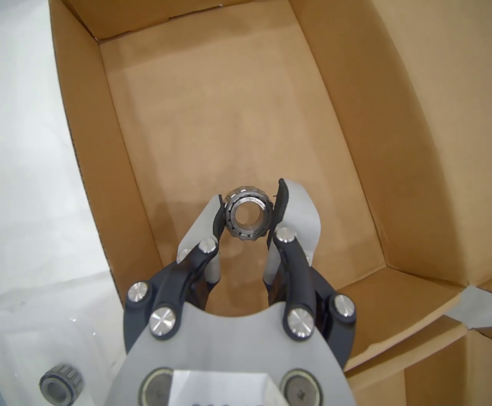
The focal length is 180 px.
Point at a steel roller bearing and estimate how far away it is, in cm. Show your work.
Pixel: (241, 195)
Opposite edges: (249, 186), (249, 240)
Apparent span = 240 - 186 = 54 px
Real span: about 3.5 cm
Distance = focal length * real span / apparent span = 180 * 3.5 / 54 = 11.7 cm
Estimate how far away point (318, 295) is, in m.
0.071
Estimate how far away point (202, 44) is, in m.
0.168
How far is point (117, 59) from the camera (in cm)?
16.5
